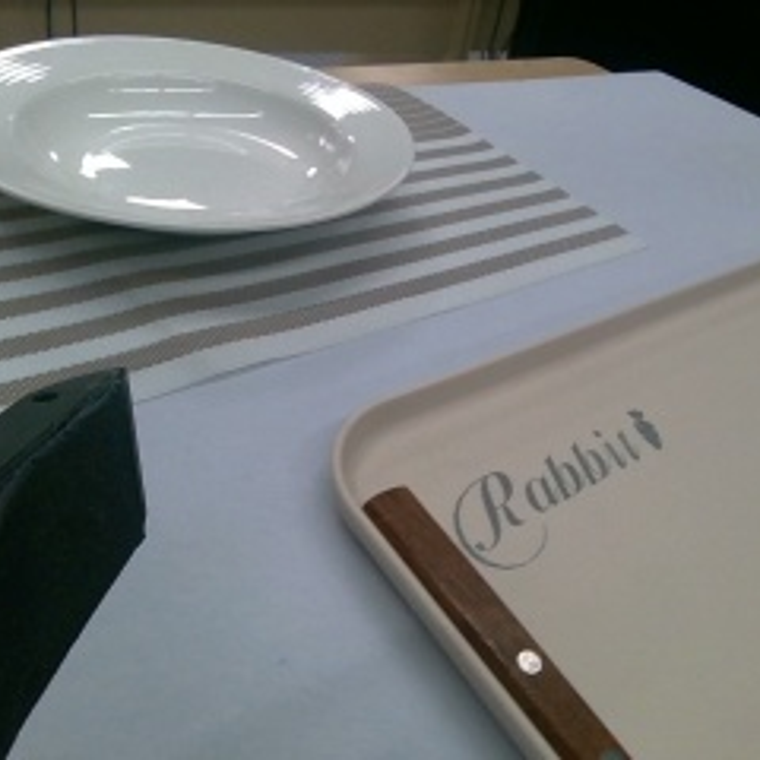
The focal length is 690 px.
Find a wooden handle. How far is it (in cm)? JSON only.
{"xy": [546, 698], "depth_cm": 15.8}
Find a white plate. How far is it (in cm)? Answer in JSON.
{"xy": [178, 134], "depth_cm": 36.0}
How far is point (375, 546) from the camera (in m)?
0.183
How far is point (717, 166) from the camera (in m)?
0.501
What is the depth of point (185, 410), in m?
0.226
